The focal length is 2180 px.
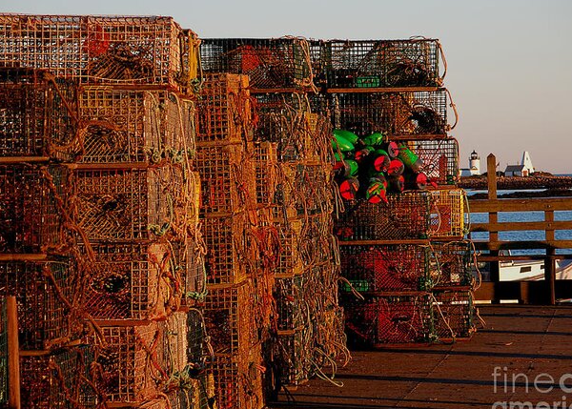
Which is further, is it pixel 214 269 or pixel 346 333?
pixel 346 333

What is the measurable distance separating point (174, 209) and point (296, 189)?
229 inches

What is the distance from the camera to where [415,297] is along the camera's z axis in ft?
80.2

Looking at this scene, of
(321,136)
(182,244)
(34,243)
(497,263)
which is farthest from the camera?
(497,263)

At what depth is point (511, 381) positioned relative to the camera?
19736 mm

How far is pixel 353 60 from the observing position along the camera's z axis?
25425 millimetres

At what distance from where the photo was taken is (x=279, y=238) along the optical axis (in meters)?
19.0

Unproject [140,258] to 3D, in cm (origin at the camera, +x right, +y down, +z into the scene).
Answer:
(-91, 34, 1369)

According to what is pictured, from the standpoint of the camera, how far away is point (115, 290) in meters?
13.8

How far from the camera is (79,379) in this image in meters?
12.8

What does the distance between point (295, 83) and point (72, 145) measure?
918 cm

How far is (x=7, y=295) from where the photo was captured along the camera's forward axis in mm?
12322

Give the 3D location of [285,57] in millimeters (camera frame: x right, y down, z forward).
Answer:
(-5, -1490, 22148)

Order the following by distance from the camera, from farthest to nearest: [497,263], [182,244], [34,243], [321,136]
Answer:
[497,263] → [321,136] → [182,244] → [34,243]

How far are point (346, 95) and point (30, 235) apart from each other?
1373 centimetres

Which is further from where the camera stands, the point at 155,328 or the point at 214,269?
the point at 214,269

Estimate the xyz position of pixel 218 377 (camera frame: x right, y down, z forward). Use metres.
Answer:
(-0.52, 1.33, 16.89)

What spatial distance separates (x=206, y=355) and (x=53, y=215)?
407 cm

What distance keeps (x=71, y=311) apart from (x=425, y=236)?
11.8m

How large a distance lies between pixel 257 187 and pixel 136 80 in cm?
463

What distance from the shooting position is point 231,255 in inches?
664

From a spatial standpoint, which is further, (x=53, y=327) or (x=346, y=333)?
(x=346, y=333)

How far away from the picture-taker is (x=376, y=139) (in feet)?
81.9
